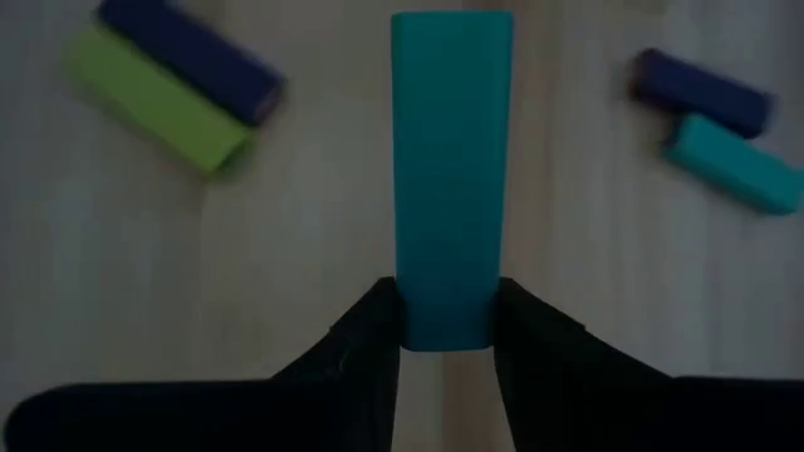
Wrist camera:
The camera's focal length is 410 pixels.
Operator: The yellow-green block seen at <146, 92> is where the teal oblong plastic block seen at <450, 45> needs to go. Does it have to move closer to the camera or farther from the camera?
Robot: farther
Operator: In image coordinates, is the teal oblong plastic block seen at <450, 45> located right or left of the yellow-green block seen at <146, 92>?
Robot: right
Operator: Does the yellow-green block seen at <146, 92> have a width smaller than 4.3 cm?
Robot: yes
